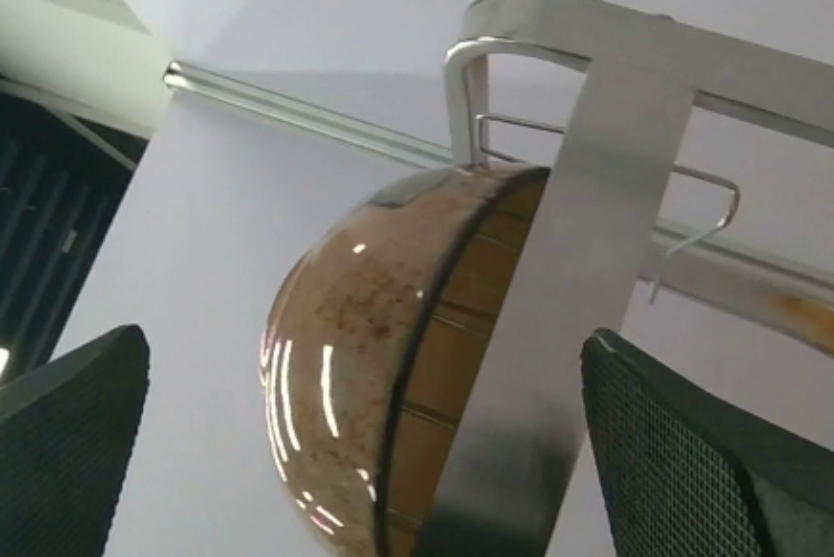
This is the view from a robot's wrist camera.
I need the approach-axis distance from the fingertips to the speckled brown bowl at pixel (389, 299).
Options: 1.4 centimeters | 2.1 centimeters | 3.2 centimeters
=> 3.2 centimeters
